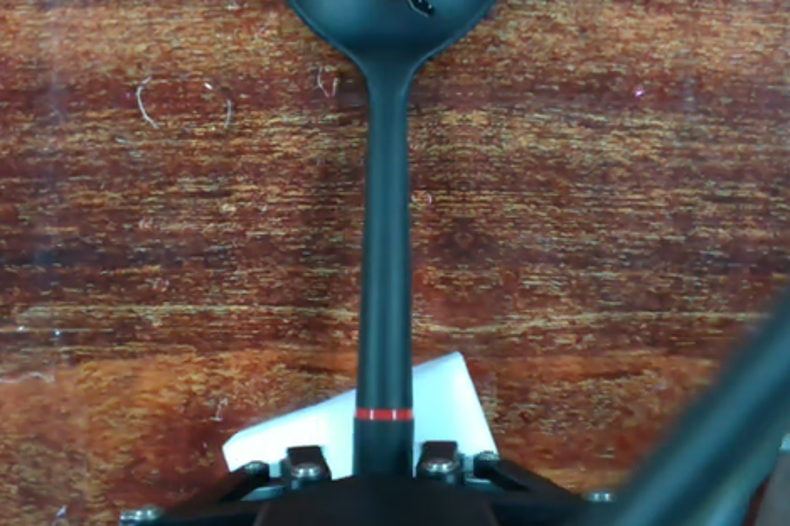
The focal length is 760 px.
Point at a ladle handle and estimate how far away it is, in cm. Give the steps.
Position in the image: (384, 358)
Edges: (362, 275), (411, 275)
Apparent size = 411 − 362 = 49 px
Real size ≈ 1.9 cm
Depth = focal length × real size ÷ apparent size = 760 × 1.9 ÷ 49 = 29.5 cm
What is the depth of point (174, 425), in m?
0.327
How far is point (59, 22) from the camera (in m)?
0.332
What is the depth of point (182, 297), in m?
0.328
